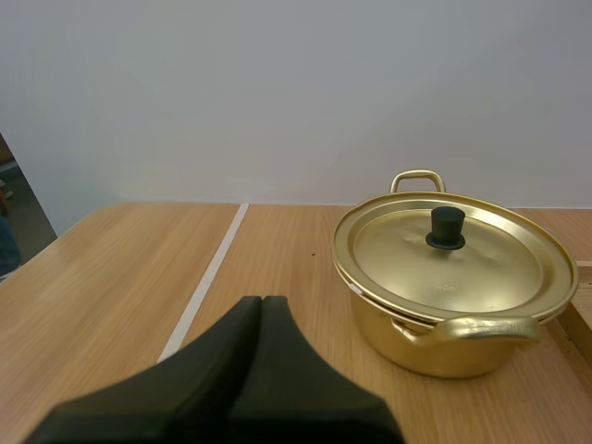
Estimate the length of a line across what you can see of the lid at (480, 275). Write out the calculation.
True size ~ 16.5 cm
Edges: (351, 211), (555, 313)
Size in pixels = sqrt((555 - 351)**2 + (313 - 211)**2) = 228 px
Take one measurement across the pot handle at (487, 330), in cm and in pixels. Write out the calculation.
True size ~ 7.7 cm
Edges: (399, 332), (540, 329)
Size in pixels = sqrt((540 - 399)**2 + (332 - 329)**2) = 141 px
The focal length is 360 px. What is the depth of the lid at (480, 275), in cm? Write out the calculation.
Distance = focal length * true size / size in pixels = 360 * 16.5 / 228 = 26.1 cm
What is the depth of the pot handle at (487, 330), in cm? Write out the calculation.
Distance = focal length * true size / size in pixels = 360 * 7.7 / 141 = 19.7 cm
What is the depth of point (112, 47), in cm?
41.5
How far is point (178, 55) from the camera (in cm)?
41.1
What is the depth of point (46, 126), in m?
0.477
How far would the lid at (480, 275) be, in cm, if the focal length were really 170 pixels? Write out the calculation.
Distance = focal length * true size / size in pixels = 170 * 16.5 / 228 = 12.3 cm
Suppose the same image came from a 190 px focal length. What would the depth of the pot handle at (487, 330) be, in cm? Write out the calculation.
Distance = focal length * true size / size in pixels = 190 * 7.7 / 141 = 10.4 cm
